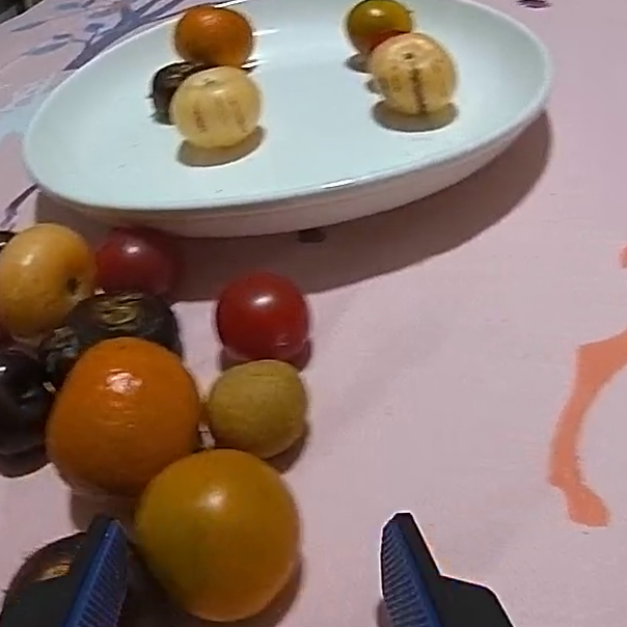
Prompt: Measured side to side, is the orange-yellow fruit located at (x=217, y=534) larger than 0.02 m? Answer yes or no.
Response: Yes

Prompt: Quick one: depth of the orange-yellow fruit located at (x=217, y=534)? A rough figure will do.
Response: The estimated depth of the orange-yellow fruit located at (x=217, y=534) from the camera is 0.13 m.

